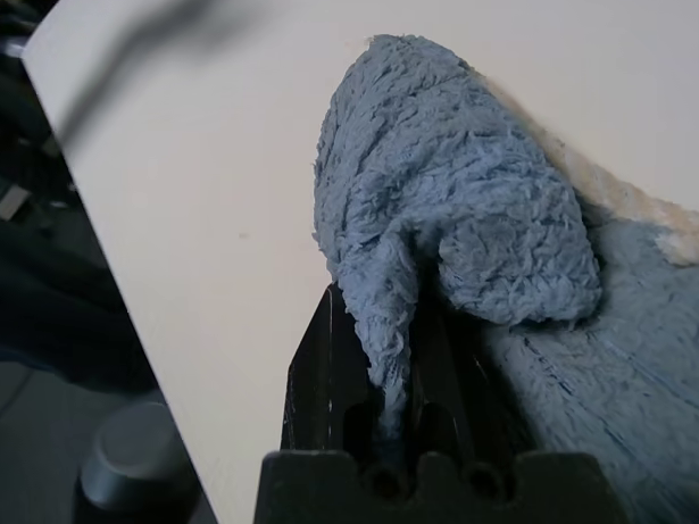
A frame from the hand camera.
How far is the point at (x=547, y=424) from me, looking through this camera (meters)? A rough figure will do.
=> 0.09 m
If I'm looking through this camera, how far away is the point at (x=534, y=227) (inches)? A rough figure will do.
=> 4 in
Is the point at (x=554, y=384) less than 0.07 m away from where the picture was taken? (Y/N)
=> N
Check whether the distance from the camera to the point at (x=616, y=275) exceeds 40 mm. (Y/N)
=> Y
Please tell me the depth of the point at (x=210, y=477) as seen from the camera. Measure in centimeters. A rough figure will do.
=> 14 cm
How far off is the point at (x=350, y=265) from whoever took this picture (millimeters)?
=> 100 mm
